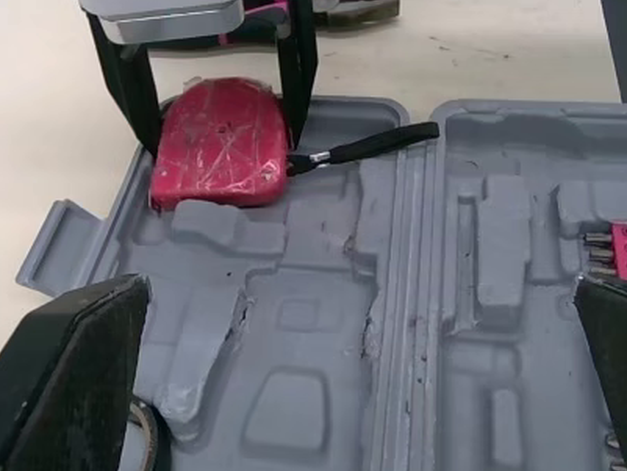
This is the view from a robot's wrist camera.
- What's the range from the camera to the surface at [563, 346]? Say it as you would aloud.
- twenty-two centimetres
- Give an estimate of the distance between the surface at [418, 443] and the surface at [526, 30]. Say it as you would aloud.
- twenty-four centimetres
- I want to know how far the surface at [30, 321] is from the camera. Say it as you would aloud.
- seven centimetres
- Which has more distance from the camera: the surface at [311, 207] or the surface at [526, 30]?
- the surface at [526, 30]
